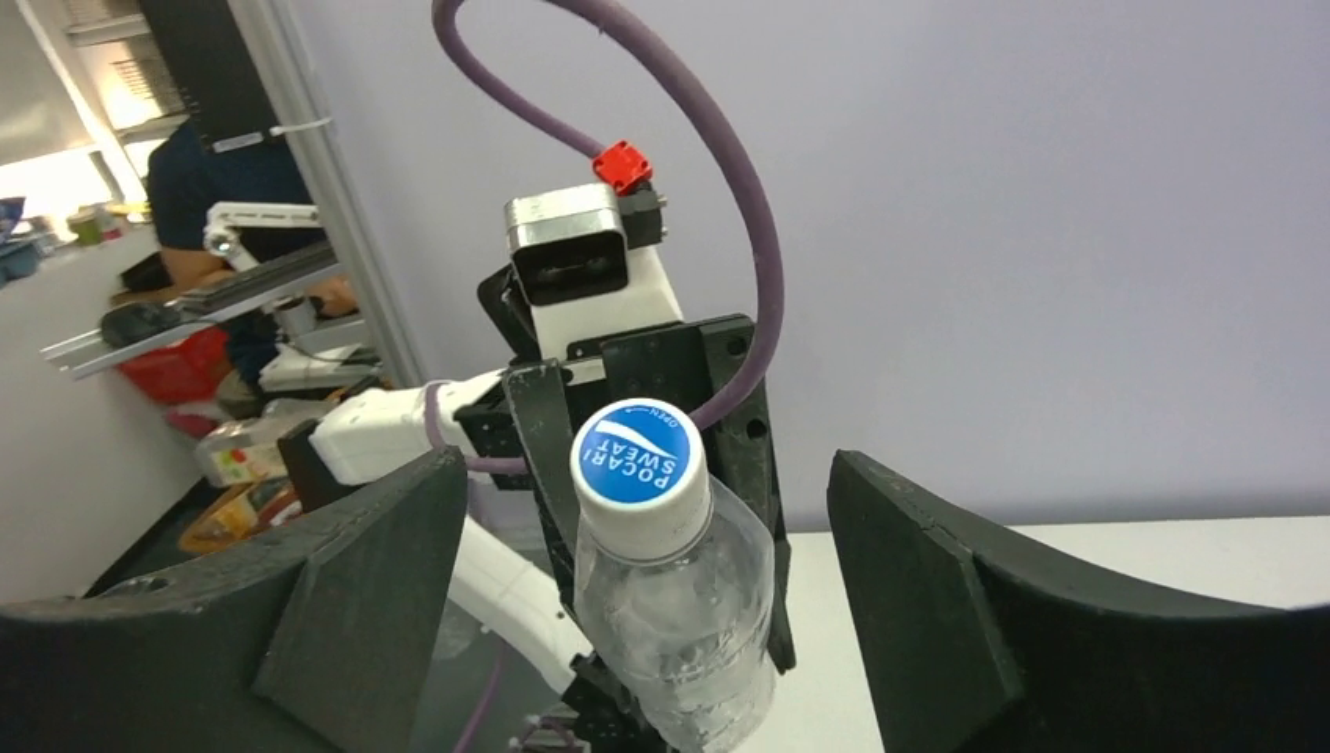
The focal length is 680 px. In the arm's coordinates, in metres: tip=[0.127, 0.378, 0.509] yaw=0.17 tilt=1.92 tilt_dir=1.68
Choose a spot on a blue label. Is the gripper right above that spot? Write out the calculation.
Blue label: pixel (634, 451)
Going straight down, the gripper lands at: (646, 458)
Gap right in the picture ≈ -0.002 m
Gap up in the picture ≈ -0.001 m
Picture right, in the arm's axes = (cos(yaw), sin(yaw)) = (cos(0.17), sin(0.17)) = (0.986, 0.169)
Picture up, in the arm's axes = (-sin(yaw), cos(yaw)) = (-0.169, 0.986)
Move = gap right * picture right + gap up * picture up = -0.002 * (0.986, 0.169) + (-0.001) * (-0.169, 0.986) = (-0.002, -0.001) m
New position = tip + move = (0.127, 0.378) + (-0.002, -0.001) = (0.125, 0.377) m
Length of the move = sqrt((-0.002)^2 + (-0.001)^2) = 0.002 m
Lined up (within 0.02 m)? 0.002 < 0.02, so yes
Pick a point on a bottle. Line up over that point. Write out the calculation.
Bottle: pixel (676, 549)
Going straight down, the gripper lands at: (646, 458)
Gap right in the picture ≈ 0.003 m
Gap up in the picture ≈ -0.005 m
Picture right, in the arm's axes = (cos(yaw), sin(yaw)) = (cos(0.17), sin(0.17)) = (0.986, 0.169)
Picture up, in the arm's axes = (-sin(yaw), cos(yaw)) = (-0.169, 0.986)
Move = gap right * picture right + gap up * picture up = 0.003 * (0.986, 0.169) + (-0.005) * (-0.169, 0.986) = (0.004, -0.004) m
New position = tip + move = (0.127, 0.378) + (0.004, -0.004) = (0.131, 0.374) m
Length of the move = sqrt(0.004^2 + (-0.004)^2) = 0.006 m
Lined up before moving (within 0.02 m)? 0.006 < 0.02, so yes
